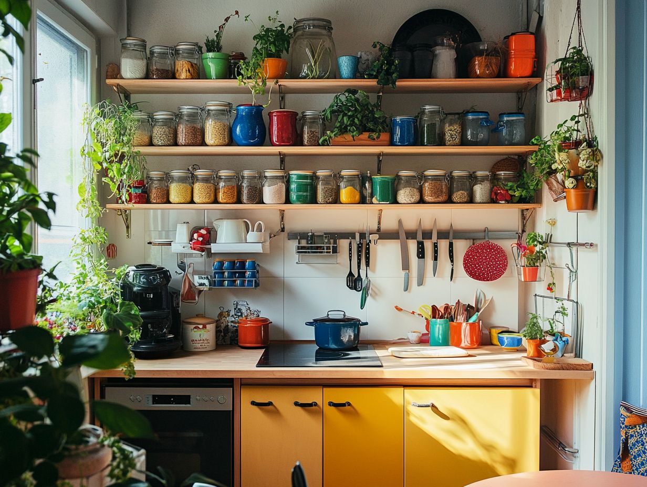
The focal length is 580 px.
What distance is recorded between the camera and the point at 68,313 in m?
2.13

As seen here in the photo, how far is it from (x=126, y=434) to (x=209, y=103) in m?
2.24

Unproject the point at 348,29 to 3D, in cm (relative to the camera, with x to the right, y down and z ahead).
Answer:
(13, -112, 305)

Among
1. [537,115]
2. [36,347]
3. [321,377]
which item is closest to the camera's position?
[36,347]

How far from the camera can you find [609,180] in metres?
2.27

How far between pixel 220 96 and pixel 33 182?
1.14m

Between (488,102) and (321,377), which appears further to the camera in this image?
(488,102)

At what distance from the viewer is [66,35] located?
267cm

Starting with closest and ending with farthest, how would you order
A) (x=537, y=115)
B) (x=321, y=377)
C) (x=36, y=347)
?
(x=36, y=347), (x=321, y=377), (x=537, y=115)

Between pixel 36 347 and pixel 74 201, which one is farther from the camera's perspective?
pixel 74 201

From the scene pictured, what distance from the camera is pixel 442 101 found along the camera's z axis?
3.06 m

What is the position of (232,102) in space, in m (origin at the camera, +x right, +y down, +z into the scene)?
(-0.48, -0.74, 3.08)

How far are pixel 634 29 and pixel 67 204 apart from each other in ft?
8.15

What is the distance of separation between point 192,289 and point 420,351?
115 centimetres

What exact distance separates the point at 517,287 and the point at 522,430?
0.84m

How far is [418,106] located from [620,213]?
1.18 m

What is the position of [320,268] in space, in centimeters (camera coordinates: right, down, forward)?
(-2, 13, 307)

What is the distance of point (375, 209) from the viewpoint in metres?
2.96

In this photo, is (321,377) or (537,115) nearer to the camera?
(321,377)

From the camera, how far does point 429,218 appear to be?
3074mm

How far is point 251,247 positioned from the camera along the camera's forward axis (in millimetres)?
2863

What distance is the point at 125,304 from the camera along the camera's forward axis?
89.5 inches

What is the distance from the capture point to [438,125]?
2.84 m
